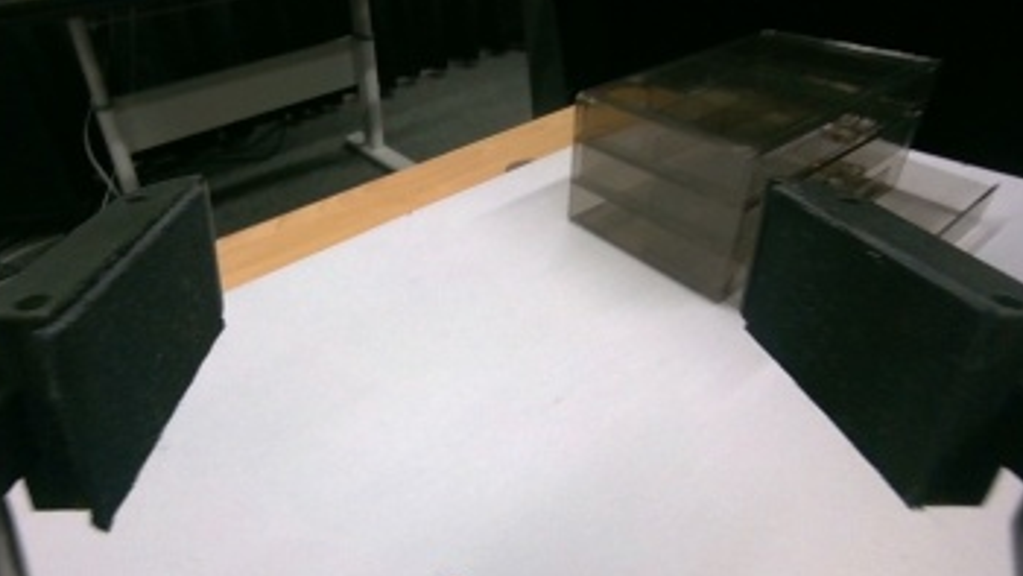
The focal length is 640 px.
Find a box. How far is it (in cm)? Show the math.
Pixel: (781, 106)
Opposite edges: (572, 222), (925, 104)
Size in pixels = √((925 - 572)² + (222 - 104)²) = 372 px
Real size ≈ 27.1 cm
Distance from the camera = focal length × real size / size in pixels = 640 × 27.1 / 372 = 46.6 cm
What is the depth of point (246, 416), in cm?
34.3
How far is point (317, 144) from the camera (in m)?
2.267
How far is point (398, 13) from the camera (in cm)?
251.1
